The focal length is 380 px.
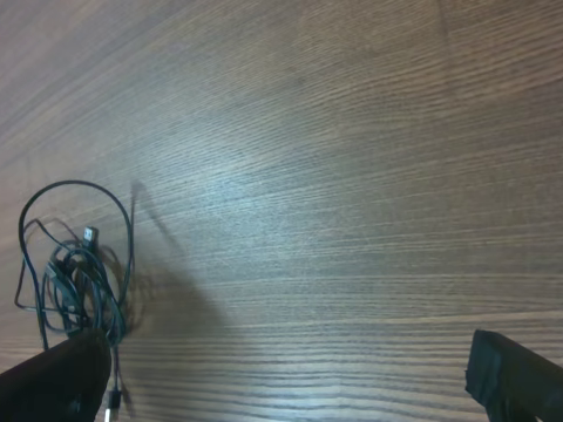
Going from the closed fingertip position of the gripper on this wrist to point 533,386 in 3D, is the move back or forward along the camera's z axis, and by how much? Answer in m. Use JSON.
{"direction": "back", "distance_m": 0.023}

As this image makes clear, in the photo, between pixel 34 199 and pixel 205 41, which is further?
pixel 34 199

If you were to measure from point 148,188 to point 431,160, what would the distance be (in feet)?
0.829

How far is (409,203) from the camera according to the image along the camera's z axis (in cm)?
23.4

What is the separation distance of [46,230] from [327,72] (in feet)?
1.264

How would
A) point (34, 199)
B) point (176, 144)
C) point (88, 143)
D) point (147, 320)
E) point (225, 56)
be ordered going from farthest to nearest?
point (34, 199), point (88, 143), point (147, 320), point (176, 144), point (225, 56)

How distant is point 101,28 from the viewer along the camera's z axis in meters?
0.385

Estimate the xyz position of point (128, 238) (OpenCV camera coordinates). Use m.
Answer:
(-0.149, 0.027, 0.376)

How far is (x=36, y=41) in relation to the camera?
0.448 metres

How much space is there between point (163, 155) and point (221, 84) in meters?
0.086

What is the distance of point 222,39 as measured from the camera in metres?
0.305

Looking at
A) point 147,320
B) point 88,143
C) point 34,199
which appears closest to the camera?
point 147,320

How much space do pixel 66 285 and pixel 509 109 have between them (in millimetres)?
428

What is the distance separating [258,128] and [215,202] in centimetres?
7.2

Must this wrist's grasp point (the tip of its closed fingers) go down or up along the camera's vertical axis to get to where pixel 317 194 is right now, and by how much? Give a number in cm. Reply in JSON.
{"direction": "up", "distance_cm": 4.7}

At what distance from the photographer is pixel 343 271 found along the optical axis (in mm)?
260

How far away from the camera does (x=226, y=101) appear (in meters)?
0.306

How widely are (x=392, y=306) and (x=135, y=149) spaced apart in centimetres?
27.2

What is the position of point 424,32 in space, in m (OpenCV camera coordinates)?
(0.086, -0.108, 0.225)

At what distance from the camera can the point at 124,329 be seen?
384 millimetres

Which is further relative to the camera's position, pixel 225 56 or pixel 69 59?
pixel 69 59

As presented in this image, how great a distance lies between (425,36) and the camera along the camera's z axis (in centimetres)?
22.4

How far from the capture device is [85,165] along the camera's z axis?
41.0cm

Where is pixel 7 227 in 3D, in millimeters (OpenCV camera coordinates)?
(-357, 22, 506)

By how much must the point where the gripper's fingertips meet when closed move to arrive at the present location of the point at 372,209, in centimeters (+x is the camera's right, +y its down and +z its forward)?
(5.6, -3.6, 15.2)

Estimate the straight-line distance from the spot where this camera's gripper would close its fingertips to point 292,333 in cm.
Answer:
19.7
